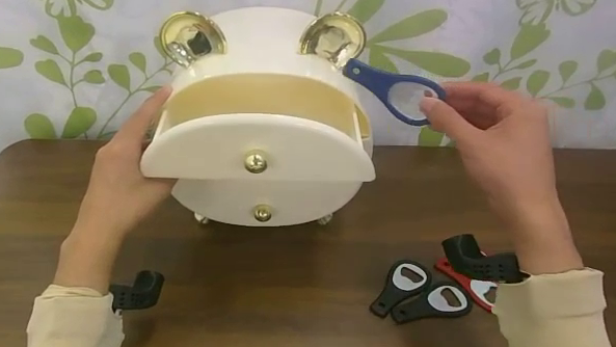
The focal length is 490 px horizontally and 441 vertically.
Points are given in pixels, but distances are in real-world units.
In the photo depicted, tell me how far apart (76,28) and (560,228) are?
62.5 cm

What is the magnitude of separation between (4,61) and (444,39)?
595mm

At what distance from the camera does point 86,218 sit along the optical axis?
413mm

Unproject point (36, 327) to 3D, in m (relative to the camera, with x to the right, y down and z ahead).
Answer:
(-0.215, 0.135, 0.370)

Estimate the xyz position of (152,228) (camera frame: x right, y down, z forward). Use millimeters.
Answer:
(-197, 77, 603)

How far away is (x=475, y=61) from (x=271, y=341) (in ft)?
1.531

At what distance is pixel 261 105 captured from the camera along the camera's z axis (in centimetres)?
46.4

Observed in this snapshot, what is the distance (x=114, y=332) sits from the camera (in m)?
0.397

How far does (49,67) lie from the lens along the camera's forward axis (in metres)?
0.687

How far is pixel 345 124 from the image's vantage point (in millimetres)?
475

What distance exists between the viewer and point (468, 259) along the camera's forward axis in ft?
1.304

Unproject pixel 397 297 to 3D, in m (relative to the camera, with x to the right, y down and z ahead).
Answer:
(0.100, 0.154, 0.547)

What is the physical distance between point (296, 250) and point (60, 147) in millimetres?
437

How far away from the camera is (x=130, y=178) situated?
42.9cm

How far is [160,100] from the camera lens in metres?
0.448

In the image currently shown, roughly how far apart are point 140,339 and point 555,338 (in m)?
0.376

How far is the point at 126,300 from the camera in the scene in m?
0.420

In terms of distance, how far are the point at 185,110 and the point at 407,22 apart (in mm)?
320
